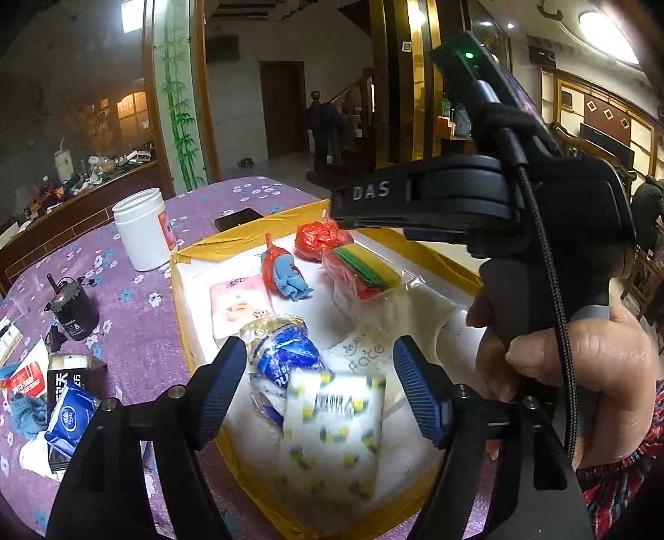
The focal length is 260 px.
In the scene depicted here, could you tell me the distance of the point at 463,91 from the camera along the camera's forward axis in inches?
3.28

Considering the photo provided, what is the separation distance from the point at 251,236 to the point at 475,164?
10.95 inches

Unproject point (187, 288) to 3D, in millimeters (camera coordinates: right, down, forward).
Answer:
(-149, 17, 262)

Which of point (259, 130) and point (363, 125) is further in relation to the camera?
point (259, 130)

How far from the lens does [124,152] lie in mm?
814

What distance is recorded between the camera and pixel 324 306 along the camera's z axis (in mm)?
239

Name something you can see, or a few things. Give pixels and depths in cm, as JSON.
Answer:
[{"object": "lemon-print tissue pack", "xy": [332, 431], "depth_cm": 10.8}]

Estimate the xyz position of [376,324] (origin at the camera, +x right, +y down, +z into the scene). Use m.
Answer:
(0.045, 0.040, 0.194)

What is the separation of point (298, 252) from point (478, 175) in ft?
0.83

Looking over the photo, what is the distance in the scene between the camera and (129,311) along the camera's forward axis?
0.24 metres

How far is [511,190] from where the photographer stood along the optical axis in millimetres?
62

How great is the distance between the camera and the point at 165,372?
17.7cm

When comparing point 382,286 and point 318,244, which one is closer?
point 382,286

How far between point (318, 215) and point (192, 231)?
228 mm

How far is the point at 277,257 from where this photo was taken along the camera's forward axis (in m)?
0.25

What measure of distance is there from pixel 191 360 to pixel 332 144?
10.296ft

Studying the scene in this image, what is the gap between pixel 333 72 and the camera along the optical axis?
367.2 cm

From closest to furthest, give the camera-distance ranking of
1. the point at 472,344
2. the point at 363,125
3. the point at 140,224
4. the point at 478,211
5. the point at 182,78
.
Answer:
the point at 478,211 < the point at 472,344 < the point at 140,224 < the point at 182,78 < the point at 363,125
